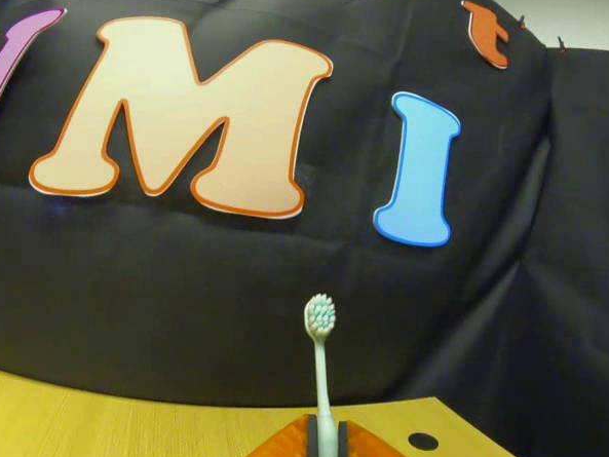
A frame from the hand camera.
Checking: how far is the point at (x=342, y=66) from my camera right now in millimeters?
Answer:
Roughly 466 mm
Is the point at (x=415, y=59) nearer than 940 mm to the camera or not? Yes or no?
Answer:
Yes
Which is closer: the point at (x=202, y=116), the point at (x=502, y=79)?
Answer:
The point at (x=202, y=116)
How far back from the lens is the point at (x=227, y=120) in millimeters?
Answer:
Roughly 401 mm
Camera distance of the point at (x=104, y=319) in millimeters?
Answer:
Roughly 352 mm
The point at (x=375, y=138) is less than 800 mm from camera, true? Yes or no?
Answer:
Yes
